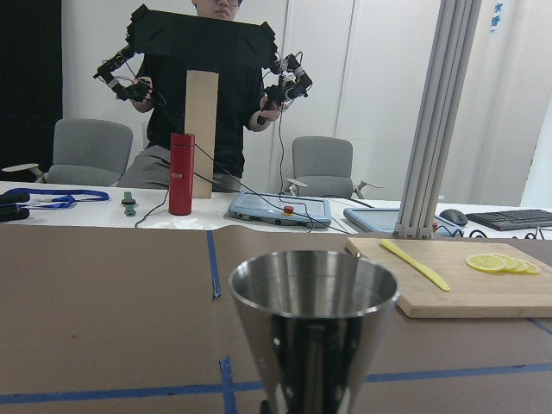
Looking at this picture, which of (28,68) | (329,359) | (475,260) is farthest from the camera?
(28,68)

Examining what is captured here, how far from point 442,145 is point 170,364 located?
1.960 ft

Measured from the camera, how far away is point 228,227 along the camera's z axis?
2.392 ft

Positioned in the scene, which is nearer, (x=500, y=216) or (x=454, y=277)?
(x=454, y=277)

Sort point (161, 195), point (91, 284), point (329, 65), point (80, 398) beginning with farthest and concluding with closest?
point (329, 65), point (161, 195), point (91, 284), point (80, 398)

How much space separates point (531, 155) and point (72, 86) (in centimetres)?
264.8

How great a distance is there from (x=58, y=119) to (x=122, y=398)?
2226 millimetres

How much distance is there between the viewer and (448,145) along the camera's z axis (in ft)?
2.41

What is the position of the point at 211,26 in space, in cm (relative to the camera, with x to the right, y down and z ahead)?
(-18.9, -53.4, 117.0)

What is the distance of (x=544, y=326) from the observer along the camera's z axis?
0.50 m

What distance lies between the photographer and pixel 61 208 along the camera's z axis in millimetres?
1074

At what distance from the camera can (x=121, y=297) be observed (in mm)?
472

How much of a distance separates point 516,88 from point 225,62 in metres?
1.96

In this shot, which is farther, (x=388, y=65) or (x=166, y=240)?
(x=388, y=65)

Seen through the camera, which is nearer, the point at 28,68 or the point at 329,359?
the point at 329,359

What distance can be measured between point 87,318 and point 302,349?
393mm

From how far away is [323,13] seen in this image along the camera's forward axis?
2465mm

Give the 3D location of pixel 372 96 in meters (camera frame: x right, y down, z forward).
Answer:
(0.640, -0.757, 2.684)

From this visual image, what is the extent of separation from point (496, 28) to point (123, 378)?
2.77m

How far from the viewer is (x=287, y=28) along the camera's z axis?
244.6 centimetres

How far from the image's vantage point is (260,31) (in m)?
1.20

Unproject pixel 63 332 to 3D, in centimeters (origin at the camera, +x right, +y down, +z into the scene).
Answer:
(-21.2, 12.3, 39.8)

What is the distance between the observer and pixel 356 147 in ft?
9.07
